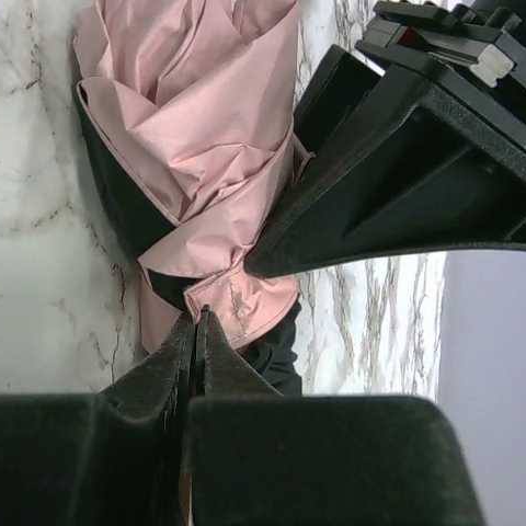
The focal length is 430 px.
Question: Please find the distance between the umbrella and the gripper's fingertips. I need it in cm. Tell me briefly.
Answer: 7.5 centimeters.

